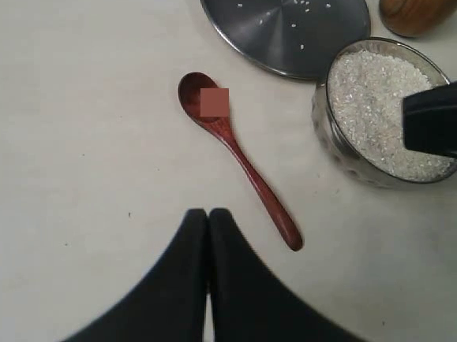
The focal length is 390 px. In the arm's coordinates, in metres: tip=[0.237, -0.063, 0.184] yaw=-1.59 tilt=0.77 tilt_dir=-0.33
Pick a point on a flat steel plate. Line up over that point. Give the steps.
Flat steel plate: pixel (283, 11)
Spot straight below the gripper: (131, 265)
Offset right in the image ~ 0.148 m
Offset up in the image ~ 0.271 m
Image right, in the arm's axes = (cos(yaw), sin(yaw)) = (cos(-1.59), sin(-1.59)) = (-0.019, -1.000)
Image up, in the arm's axes = (-sin(yaw), cos(yaw)) = (1.000, -0.019)
Move = offset right * image right + offset up * image up = 0.148 * (-0.019, -1.000) + 0.271 * (1.000, -0.019) = (0.268, -0.153) m
New position = tip + move = (0.237, -0.063) + (0.268, -0.153) = (0.505, -0.216) m
Distance to move = sqrt(0.268**2 + (-0.153)**2) = 0.309 m
Lined up before moving (within 0.02 m)? 0.309 >= 0.02, so no
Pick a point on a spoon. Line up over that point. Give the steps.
Spoon: pixel (240, 161)
Spot straight below the gripper: (131, 265)
Offset right in the image ~ 0.088 m
Offset up in the image ~ 0.089 m
Image right, in the arm's axes = (cos(yaw), sin(yaw)) = (cos(-1.59), sin(-1.59)) = (-0.019, -1.000)
Image up, in the arm's axes = (-sin(yaw), cos(yaw)) = (1.000, -0.019)
Move = offset right * image right + offset up * image up = 0.088 * (-0.019, -1.000) + 0.089 * (1.000, -0.019) = (0.087, -0.090) m
New position = tip + move = (0.237, -0.063) + (0.087, -0.090) = (0.324, -0.153) m
Distance to move = sqrt(0.087**2 + (-0.090)**2) = 0.125 m
Lined up before moving (within 0.02 m)? 0.125 >= 0.02, so no
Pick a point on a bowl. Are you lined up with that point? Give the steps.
Bowl: pixel (323, 121)
Spot straight below the gripper: (131, 265)
Offset right in the image ~ 0.145 m
Offset up in the image ~ 0.116 m
Image right, in the arm's axes = (cos(yaw), sin(yaw)) = (cos(-1.59), sin(-1.59)) = (-0.019, -1.000)
Image up, in the arm's axes = (-sin(yaw), cos(yaw)) = (1.000, -0.019)
Move = offset right * image right + offset up * image up = 0.145 * (-0.019, -1.000) + 0.116 * (1.000, -0.019) = (0.113, -0.147) m
New position = tip + move = (0.237, -0.063) + (0.113, -0.147) = (0.350, -0.210) m
Distance to move = sqrt(0.113**2 + (-0.147)**2) = 0.185 m
Lined up (within 0.02 m)? 0.185 >= 0.02, so no
